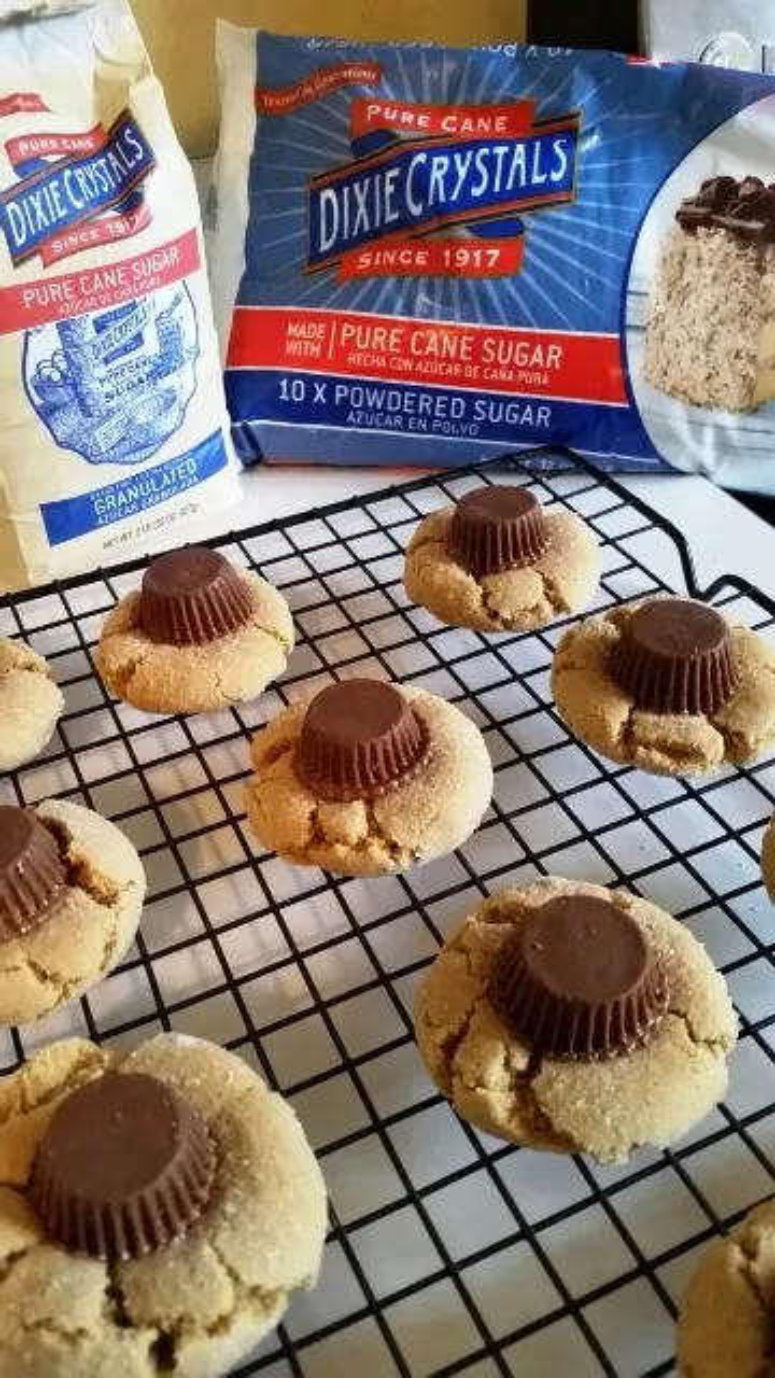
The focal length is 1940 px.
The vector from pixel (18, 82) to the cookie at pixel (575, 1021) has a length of 24.1 centimeters.
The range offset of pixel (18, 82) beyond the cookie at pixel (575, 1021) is 9.1 centimeters.
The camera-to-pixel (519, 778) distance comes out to 41.8 centimeters.
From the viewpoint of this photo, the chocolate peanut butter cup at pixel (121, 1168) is 31.7 centimeters away.
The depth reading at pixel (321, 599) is 47.0 centimeters.
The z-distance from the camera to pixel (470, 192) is 48.0 centimeters.
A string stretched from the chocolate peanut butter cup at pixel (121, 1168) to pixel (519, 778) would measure 13.7 centimeters.
